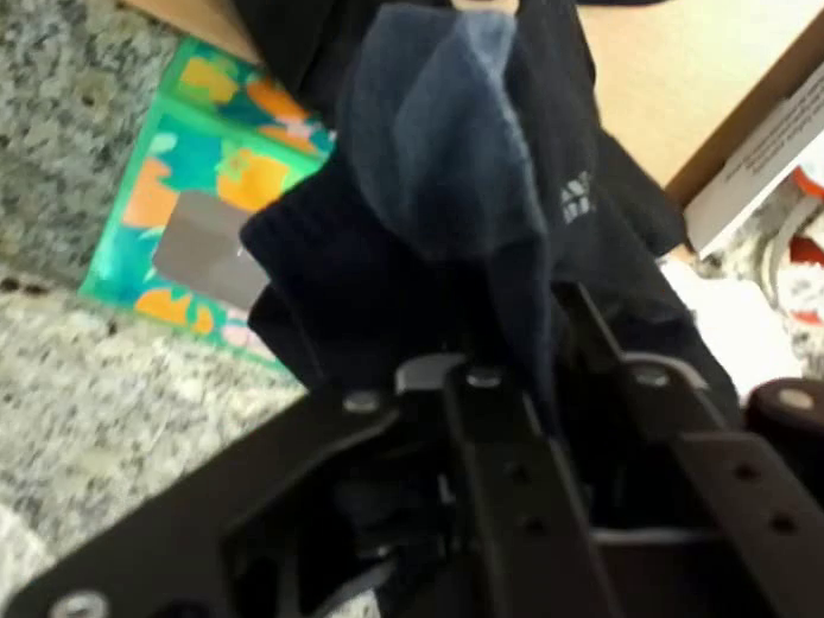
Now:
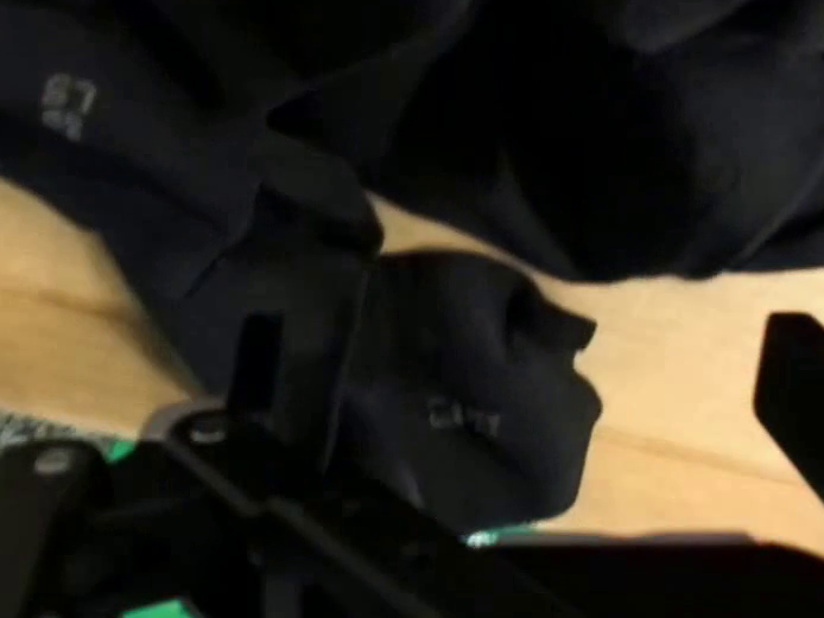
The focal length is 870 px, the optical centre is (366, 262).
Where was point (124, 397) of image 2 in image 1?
[192, 15]
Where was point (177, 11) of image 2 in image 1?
out of view
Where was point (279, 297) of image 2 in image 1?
out of view
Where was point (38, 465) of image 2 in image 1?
on the gripper
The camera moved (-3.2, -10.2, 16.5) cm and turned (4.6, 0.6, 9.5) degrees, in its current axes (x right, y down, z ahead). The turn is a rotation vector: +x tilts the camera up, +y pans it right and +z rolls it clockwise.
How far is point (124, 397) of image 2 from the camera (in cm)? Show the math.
In image 1: (192, 15)
Lens distortion: small
Without the rotation = (192, 15) rotated by (-4.6, -0.6, -9.5) degrees = (154, 120)
Parallax in y = 120 - 397 = -277 px
Pixels from centre = 120 - 262 = -142 px
Depth = (focal length * move down - pixels from centre * move ahead) / parallax = (870 * (-10.2) - (-142) * 16.5) / (-277) = (-8874 - (-2343)) / (-277) = -6531 / (-277) = 23.6 cm
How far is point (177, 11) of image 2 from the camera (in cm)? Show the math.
In image 1: out of view, so can't triangulate
Depth by eye ~ 17.9 cm
